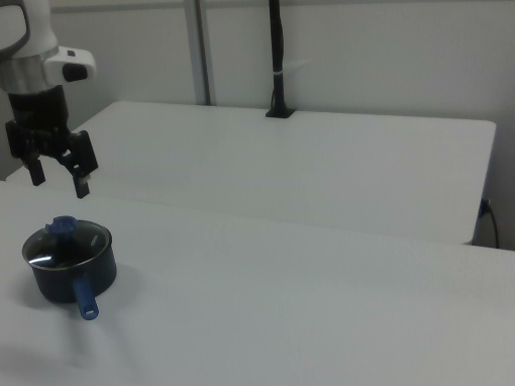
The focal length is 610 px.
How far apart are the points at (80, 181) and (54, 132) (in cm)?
7.9
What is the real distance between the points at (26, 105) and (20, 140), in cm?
11.3
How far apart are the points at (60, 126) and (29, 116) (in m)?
0.044
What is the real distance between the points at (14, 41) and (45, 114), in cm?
12.7
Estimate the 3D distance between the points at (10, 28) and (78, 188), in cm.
25.5
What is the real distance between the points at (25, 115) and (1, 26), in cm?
15.0
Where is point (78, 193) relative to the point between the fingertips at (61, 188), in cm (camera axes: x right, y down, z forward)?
3.3, 1.1, -3.6
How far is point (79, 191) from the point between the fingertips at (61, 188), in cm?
5.1
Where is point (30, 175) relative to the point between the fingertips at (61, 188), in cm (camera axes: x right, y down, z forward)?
-4.8, -2.1, 0.5
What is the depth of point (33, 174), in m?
0.950
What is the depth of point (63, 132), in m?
0.870
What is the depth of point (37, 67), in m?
0.799
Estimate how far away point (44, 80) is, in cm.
81.2
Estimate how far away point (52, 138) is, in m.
0.875
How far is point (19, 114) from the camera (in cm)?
84.4
